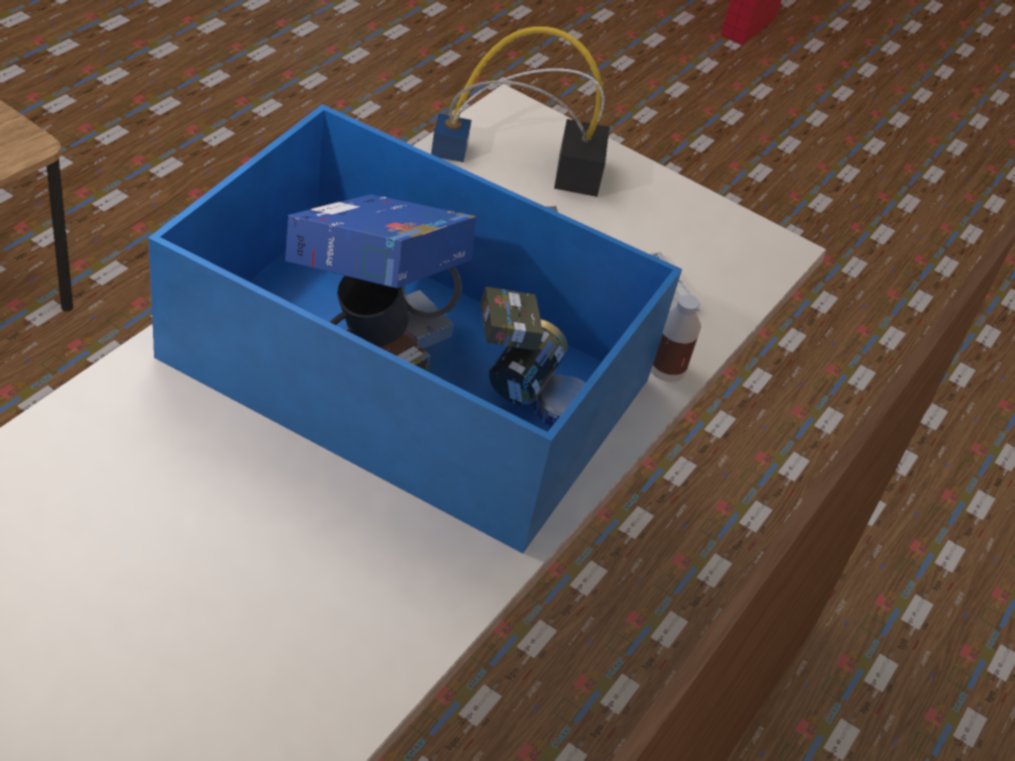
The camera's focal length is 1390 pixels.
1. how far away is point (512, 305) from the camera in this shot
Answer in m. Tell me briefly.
Approximately 1.95 m.
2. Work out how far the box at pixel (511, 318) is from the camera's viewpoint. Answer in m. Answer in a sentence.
I'd say 1.92 m.
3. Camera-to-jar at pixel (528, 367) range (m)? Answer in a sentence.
It's roughly 1.93 m from the lens.
